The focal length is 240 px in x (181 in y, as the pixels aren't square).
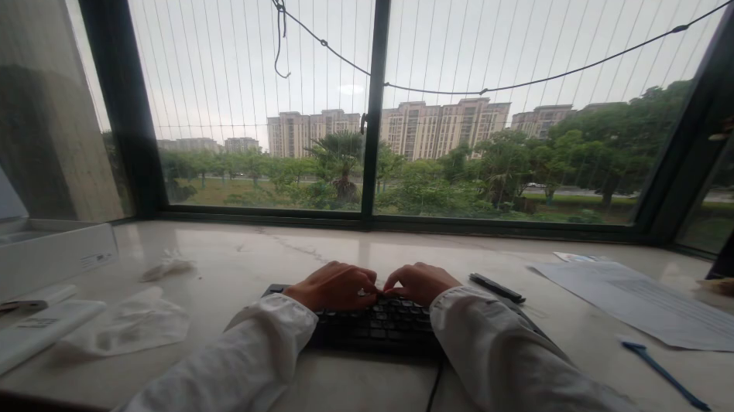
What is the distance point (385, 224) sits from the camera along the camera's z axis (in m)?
0.925

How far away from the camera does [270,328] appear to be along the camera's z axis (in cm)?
25.5

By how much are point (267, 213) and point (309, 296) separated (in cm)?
67.3

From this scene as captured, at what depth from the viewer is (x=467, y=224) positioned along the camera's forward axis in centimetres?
91.6

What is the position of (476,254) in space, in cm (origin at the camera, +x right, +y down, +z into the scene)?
(30.4, 18.2, 70.3)

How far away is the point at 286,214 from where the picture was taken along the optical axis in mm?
902

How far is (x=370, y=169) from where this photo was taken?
0.835 meters

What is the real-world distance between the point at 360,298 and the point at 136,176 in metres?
1.113

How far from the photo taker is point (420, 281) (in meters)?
0.341

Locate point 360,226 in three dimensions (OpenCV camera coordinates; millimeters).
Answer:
(-27, 106, 928)

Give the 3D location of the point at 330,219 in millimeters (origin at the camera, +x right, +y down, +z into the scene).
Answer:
(-145, 73, 921)

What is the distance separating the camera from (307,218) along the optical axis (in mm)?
918

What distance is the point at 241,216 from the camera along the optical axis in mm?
906

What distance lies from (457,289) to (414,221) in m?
0.616

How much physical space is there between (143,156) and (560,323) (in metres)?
1.354

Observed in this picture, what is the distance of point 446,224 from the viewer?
91.9 centimetres
